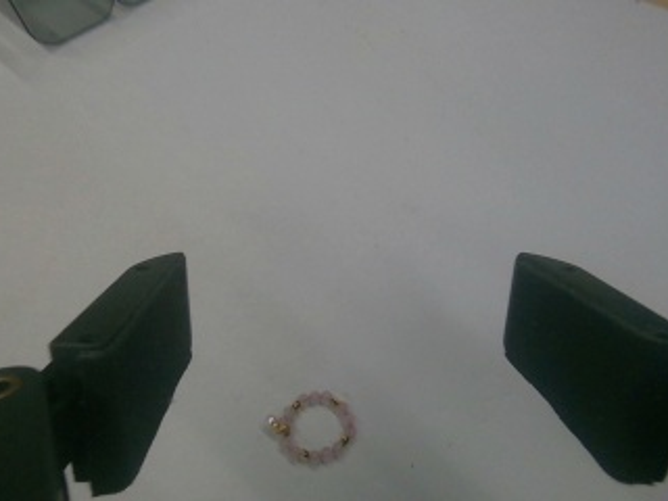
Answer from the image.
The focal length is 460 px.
point [439, 395] z-depth: 17.7cm.
point [28, 126] z distance from camera: 24.3cm.
Euclidean distance point [568, 94] to point [439, 395]: 20.1cm.
point [458, 65] distance from lens: 28.6cm.
measured distance point [537, 301] to point [28, 126]: 27.3cm.
direct distance point [631, 291]–point [458, 65]: 16.2cm.
less depth (point [568, 94] vs point [537, 301]): Point [537, 301].
depth at point [614, 328]: 7.5cm.
